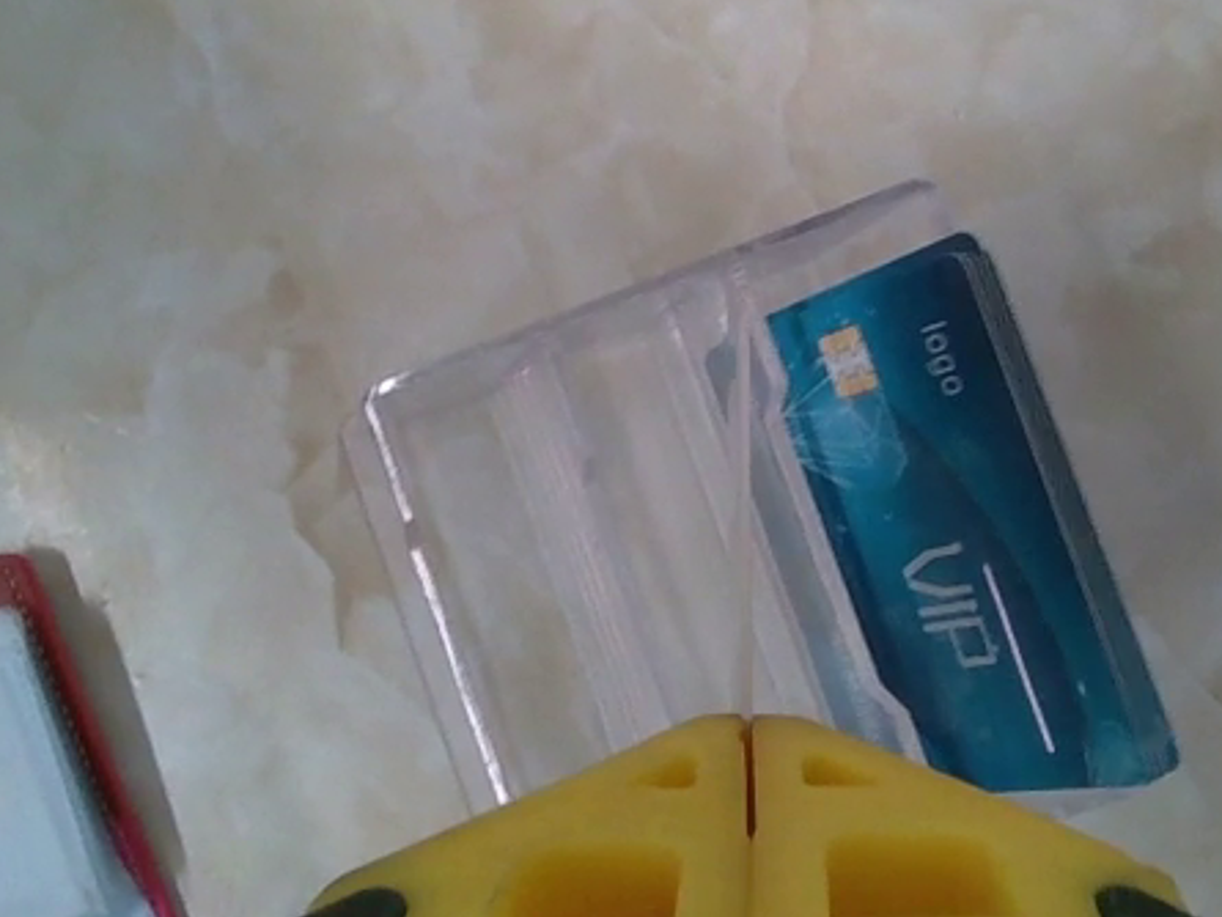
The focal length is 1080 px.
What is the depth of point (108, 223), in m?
0.224
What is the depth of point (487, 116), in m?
0.231
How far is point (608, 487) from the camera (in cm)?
22.6
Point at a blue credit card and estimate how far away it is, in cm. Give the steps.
Position in the image: (929, 446)
Edge pixels: (863, 276), (1057, 789)
Span in the image = sqrt((1057 - 863)^2 + (789 - 276)^2) = 548 px
Real span: about 8.7 cm
Distance from the camera = focal length * real span / span in the image = 1080 * 8.7 / 548 = 17.1 cm
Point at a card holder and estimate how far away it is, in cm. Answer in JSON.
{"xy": [12, 893], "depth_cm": 20.2}
